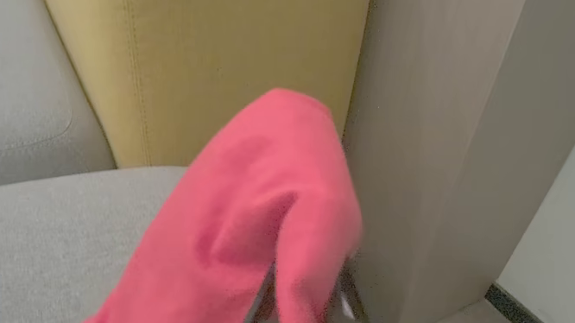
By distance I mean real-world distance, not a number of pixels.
Work out how far the point at (534, 210) is from the point at (365, 31).
Answer:
35.4 centimeters
Work out how far the point at (130, 98) is from the point at (404, 87).
Answer:
30.8 centimeters
Work out how far the point at (36, 216) is from the point at (427, 97).
Answer:
39.4 centimeters
Which one is farther, camera-wise: the point at (404, 87) or the point at (36, 216)?
Answer:
The point at (404, 87)
the point at (365, 31) further than 100 centimeters from cam
Write 1 for yes and 0 for no.
Answer:
0
distance from camera to the point at (130, 98)?
Answer:
49.2 centimeters
